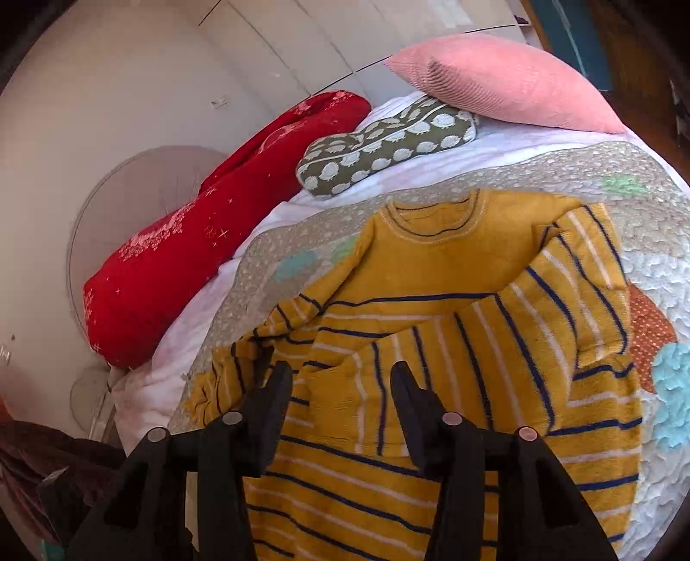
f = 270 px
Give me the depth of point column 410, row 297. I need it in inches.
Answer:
approximately 10.5 in
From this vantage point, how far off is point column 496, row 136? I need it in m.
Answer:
approximately 0.388 m
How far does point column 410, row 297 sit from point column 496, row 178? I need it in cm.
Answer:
approximately 23.4 cm
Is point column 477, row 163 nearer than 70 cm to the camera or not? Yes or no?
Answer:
yes
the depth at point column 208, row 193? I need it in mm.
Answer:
approximately 620 mm
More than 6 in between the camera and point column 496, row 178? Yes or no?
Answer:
yes
